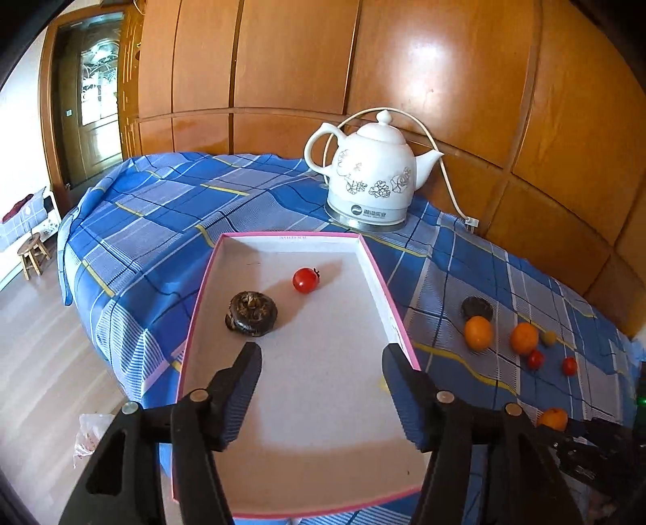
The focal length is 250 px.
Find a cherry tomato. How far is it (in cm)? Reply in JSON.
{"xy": [306, 279], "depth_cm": 26.4}
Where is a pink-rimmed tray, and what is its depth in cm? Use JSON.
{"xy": [321, 444], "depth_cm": 15.9}
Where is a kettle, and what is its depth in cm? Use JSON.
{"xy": [375, 174], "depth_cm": 34.0}
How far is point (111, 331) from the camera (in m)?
0.20
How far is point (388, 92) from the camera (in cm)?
40.5
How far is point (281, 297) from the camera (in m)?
0.27
